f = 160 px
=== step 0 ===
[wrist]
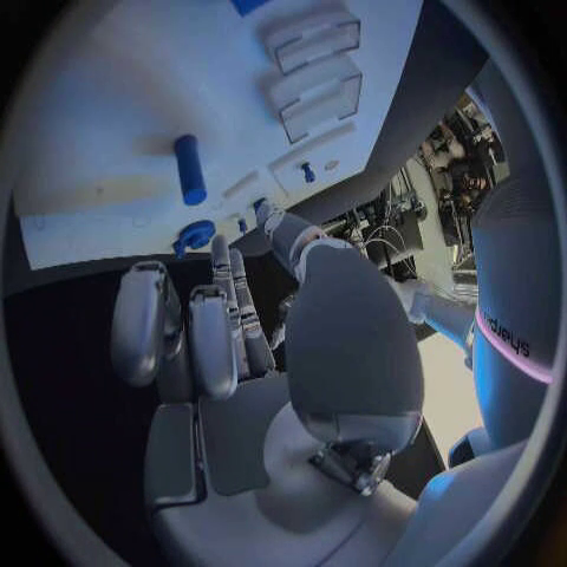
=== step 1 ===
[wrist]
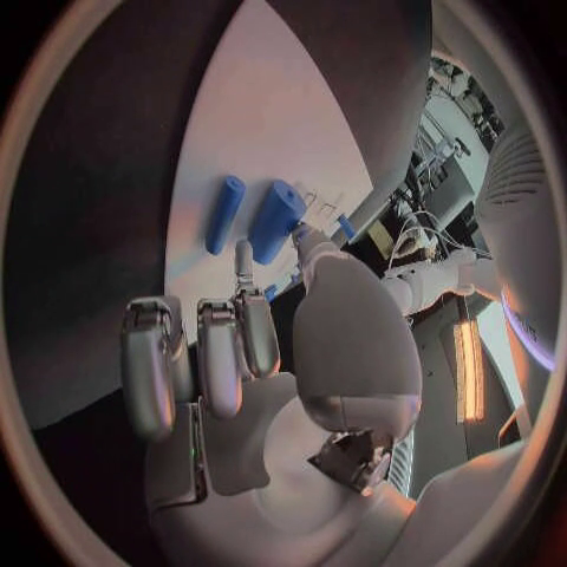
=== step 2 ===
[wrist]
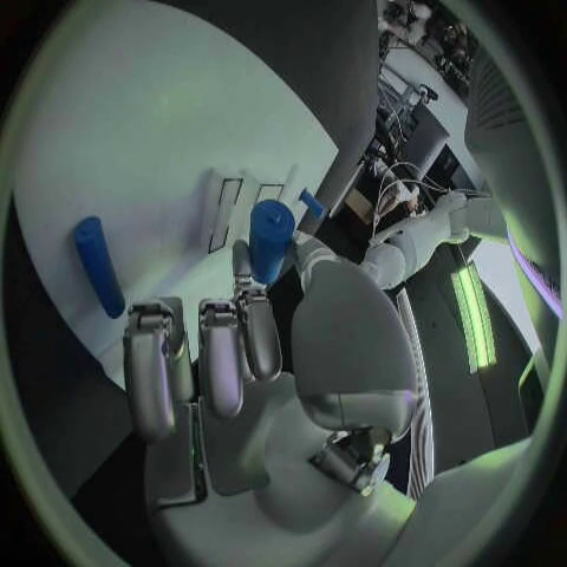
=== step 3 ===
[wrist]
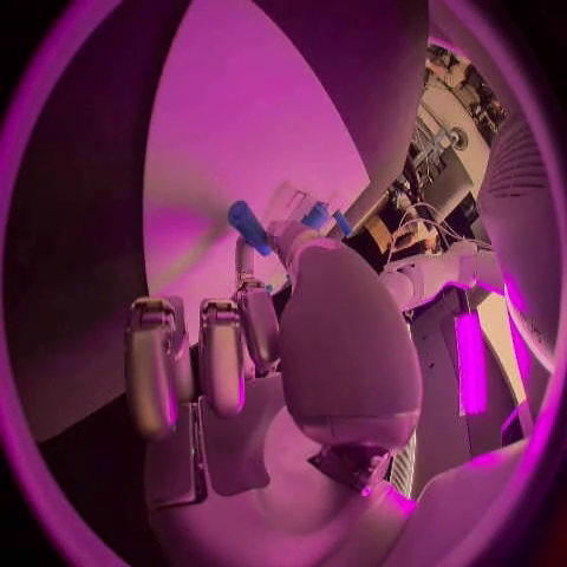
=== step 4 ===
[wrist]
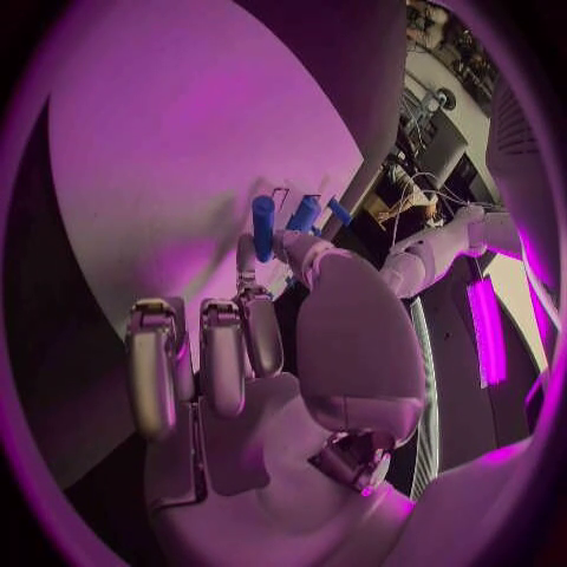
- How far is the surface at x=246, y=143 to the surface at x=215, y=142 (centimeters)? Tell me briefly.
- approx 2.0 centimeters
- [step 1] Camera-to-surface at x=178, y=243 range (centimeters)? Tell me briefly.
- Looks like 10.5 centimeters.
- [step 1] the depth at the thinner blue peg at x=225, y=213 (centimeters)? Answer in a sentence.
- The camera is 9.5 centimeters from the thinner blue peg at x=225, y=213.
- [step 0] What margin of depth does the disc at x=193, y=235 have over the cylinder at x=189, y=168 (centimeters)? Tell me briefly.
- Just about 14.5 centimeters.
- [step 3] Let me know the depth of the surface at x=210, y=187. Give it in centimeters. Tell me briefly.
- Looks like 8.8 centimeters.
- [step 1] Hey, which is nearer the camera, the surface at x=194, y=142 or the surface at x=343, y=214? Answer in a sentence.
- The closer one is the surface at x=194, y=142.
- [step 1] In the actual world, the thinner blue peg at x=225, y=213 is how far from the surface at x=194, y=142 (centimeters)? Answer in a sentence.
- The distance is about 4.0 centimeters.
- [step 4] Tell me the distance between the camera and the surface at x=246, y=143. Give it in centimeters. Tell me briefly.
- Looks like 7.5 centimeters.
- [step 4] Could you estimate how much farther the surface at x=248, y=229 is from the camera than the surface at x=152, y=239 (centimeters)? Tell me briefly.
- 6.6 centimeters.
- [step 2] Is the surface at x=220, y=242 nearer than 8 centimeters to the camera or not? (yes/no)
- no
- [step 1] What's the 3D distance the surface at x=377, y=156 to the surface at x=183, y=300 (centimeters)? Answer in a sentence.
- They're about 32.6 centimeters apart.
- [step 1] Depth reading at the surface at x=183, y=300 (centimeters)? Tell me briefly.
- Maybe 16.5 centimeters.
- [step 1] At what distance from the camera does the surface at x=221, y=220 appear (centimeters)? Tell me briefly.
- About 9.8 centimeters.
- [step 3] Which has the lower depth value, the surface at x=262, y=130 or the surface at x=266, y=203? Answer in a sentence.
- I'd say the surface at x=262, y=130.
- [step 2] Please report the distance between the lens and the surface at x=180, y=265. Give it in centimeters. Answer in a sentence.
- I'd estimate 11.9 centimeters.
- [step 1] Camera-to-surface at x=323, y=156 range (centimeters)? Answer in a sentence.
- The camera is 13.2 centimeters from the surface at x=323, y=156.
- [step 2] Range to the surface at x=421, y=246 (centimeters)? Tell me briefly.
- 29.2 centimeters.
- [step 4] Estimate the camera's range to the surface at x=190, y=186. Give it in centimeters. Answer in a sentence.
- The depth is 6.7 centimeters.
